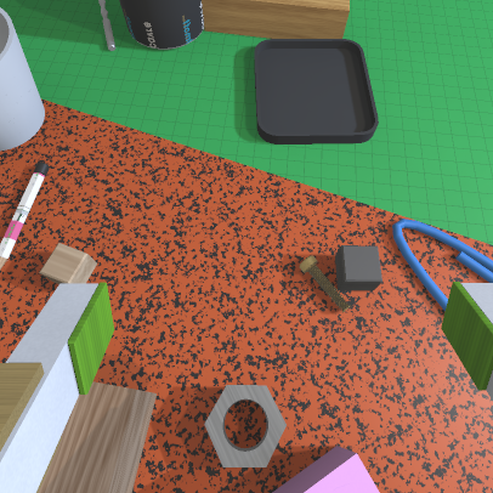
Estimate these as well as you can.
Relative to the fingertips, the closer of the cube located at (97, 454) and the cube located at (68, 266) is the cube located at (97, 454).
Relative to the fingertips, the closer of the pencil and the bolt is the bolt.
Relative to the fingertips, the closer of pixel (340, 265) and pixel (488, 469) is pixel (340, 265).
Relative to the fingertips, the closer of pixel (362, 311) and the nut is the nut.
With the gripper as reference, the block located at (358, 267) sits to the right.
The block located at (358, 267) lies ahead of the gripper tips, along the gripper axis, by five inches.
